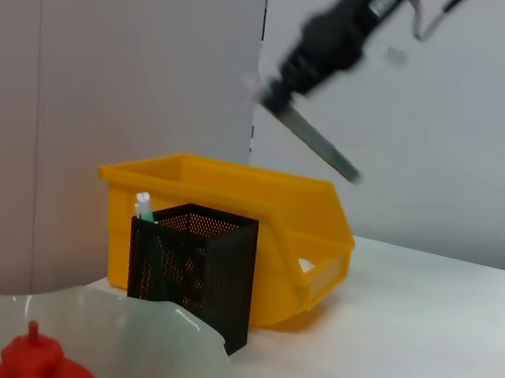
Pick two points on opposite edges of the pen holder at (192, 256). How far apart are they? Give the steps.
Actual size ≈ 9.4 cm
Edges: (130, 271), (251, 283)
Size in pixels = √((251 - 130)² + (283 - 271)²) = 122 px
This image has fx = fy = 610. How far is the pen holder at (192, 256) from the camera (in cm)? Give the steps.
Depth = focal length · actual size / size in pixels = 610 · 9.4 / 122 = 47.0 cm
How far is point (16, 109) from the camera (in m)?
0.530
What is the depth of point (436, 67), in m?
0.839
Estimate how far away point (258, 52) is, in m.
0.890
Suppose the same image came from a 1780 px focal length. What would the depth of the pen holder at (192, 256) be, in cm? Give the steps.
Depth = focal length · actual size / size in pixels = 1780 · 9.4 / 122 = 137.1 cm
